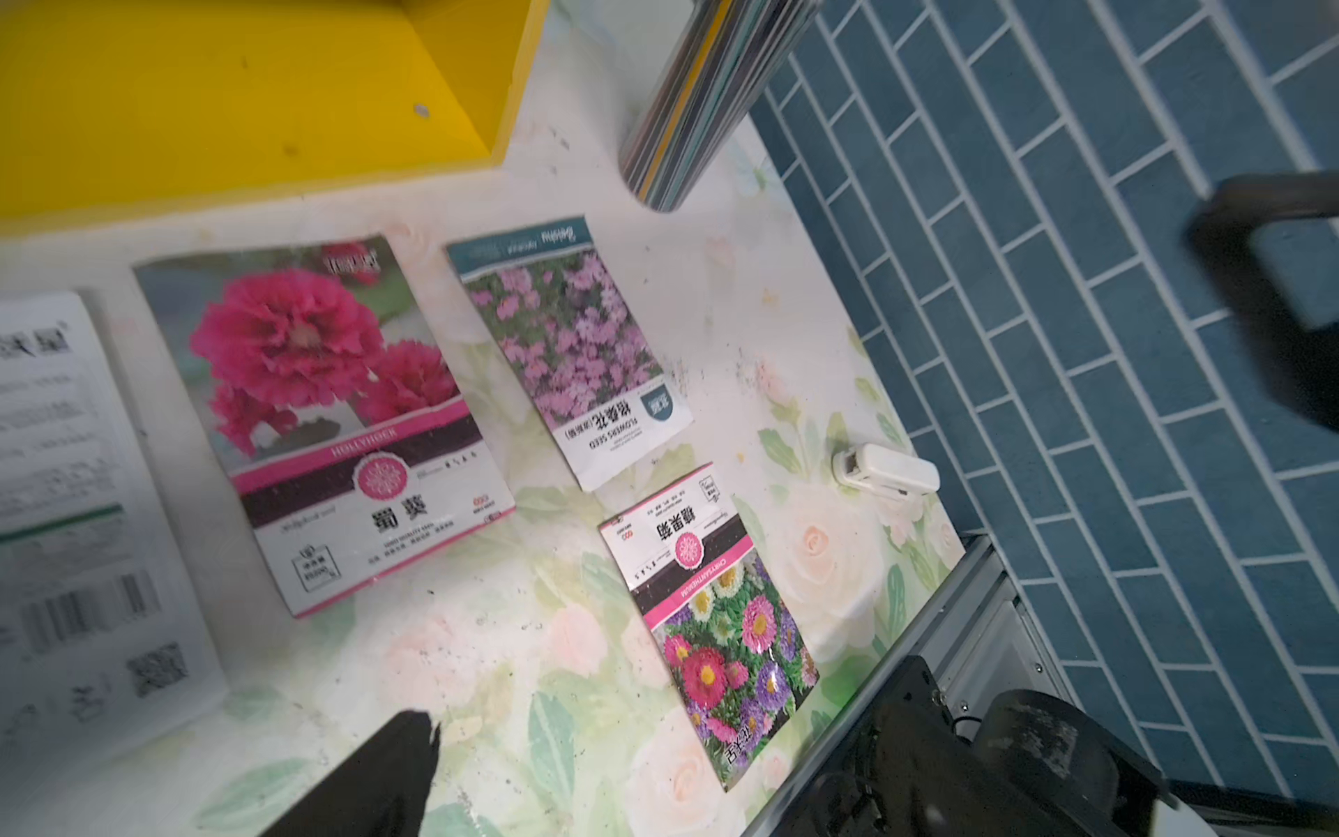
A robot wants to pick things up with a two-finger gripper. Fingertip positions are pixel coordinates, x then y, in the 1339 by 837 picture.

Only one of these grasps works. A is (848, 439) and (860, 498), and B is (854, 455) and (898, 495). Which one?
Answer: A

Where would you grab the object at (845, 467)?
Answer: [[865, 439], [870, 510]]

